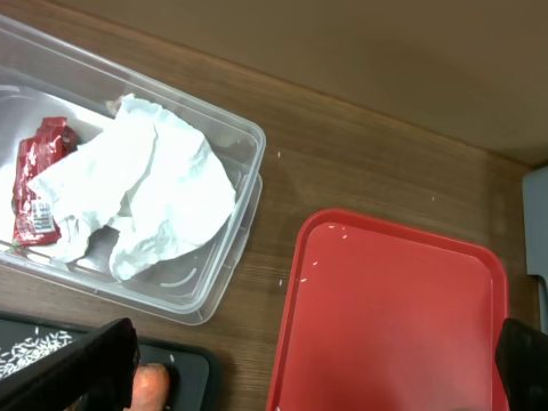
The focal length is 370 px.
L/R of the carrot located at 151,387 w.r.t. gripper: Left.
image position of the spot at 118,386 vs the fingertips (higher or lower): Lower.
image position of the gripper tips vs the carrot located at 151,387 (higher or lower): Higher.
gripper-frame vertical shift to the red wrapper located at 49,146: 3.4 centimeters down.
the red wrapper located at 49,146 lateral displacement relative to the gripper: 26.7 centimeters to the left.
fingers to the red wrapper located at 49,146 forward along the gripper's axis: 28.0 centimeters.
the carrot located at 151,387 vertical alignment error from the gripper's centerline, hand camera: 21.7 centimeters down.
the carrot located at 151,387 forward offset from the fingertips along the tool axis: 15.2 centimeters.
